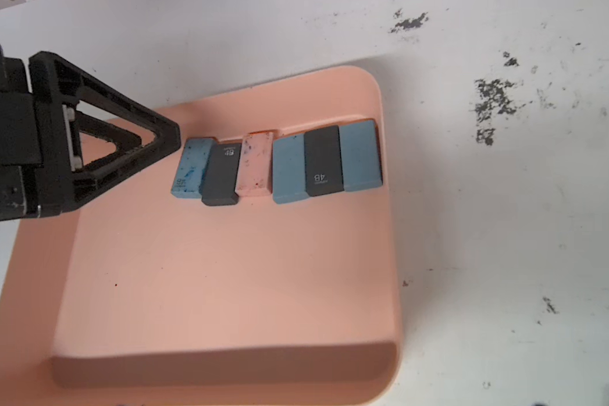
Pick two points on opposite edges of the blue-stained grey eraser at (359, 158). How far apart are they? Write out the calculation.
True span: about 4.6 cm
Opposite edges: (356, 122), (363, 189)
Span in the image = sqrt((363 - 356)^2 + (189 - 122)^2) = 67 px
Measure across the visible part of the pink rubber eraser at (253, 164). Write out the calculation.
True span: about 4.6 cm
Opposite edges: (252, 196), (256, 133)
Span in the image = sqrt((256 - 252)^2 + (196 - 133)^2) = 63 px
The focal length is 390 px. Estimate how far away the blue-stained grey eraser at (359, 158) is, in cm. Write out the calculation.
Depth = focal length * true span / span in the image = 390 * 4.6 / 67 = 26.8 cm
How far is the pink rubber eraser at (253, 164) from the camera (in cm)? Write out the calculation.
Depth = focal length * true span / span in the image = 390 * 4.6 / 63 = 28.5 cm
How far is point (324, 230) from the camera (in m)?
0.261
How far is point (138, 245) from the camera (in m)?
0.300
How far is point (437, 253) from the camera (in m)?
0.238
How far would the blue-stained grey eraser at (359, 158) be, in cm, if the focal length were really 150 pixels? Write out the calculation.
Depth = focal length * true span / span in the image = 150 * 4.6 / 67 = 10.3 cm
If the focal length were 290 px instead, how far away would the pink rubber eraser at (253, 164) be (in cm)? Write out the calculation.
Depth = focal length * true span / span in the image = 290 * 4.6 / 63 = 21.2 cm
